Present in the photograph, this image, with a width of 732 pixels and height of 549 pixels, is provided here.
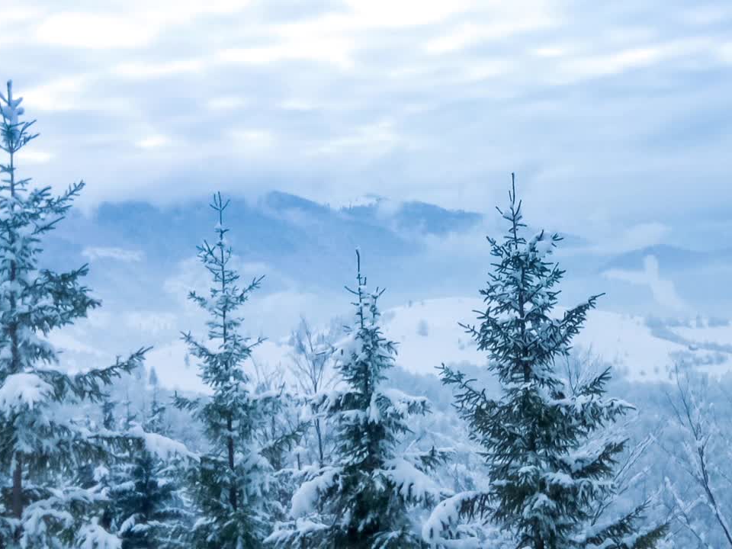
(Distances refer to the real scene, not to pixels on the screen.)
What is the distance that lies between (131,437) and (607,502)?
10108 mm

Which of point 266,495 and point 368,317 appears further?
point 266,495

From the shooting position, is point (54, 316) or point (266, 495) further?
point (266, 495)

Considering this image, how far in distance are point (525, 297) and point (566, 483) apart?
2.85 m

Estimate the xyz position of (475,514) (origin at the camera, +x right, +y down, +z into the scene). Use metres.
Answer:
(1.77, 3.87, 11.52)

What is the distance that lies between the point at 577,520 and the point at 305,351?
16584 mm

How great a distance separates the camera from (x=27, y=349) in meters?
11.8

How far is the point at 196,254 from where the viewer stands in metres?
16.3

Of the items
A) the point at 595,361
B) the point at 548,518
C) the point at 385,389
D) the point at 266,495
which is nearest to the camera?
the point at 548,518

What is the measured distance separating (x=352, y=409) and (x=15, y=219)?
20.7ft

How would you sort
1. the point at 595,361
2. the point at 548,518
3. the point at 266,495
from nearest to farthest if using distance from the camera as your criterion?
the point at 548,518 → the point at 266,495 → the point at 595,361

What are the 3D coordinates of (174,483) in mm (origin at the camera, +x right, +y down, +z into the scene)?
(-5603, 6163, 21463)

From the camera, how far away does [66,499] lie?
12.0 m

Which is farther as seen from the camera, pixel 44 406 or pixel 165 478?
pixel 165 478

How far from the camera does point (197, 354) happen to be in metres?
15.2

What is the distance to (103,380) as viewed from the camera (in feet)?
38.2

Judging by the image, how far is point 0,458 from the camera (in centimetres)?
1137

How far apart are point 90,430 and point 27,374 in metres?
1.76

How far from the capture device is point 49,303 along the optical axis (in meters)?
11.6

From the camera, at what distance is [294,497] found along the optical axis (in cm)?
1255

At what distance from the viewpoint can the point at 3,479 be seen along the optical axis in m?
14.1

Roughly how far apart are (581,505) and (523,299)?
3.32m

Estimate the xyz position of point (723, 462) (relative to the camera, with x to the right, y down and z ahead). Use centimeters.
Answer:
(2713, 1428, 5321)
